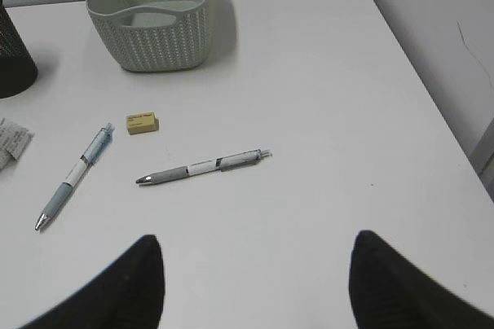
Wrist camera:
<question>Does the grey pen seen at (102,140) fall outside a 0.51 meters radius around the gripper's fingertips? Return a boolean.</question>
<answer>false</answer>
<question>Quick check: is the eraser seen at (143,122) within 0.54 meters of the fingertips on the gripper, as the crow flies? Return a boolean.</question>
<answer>true</answer>
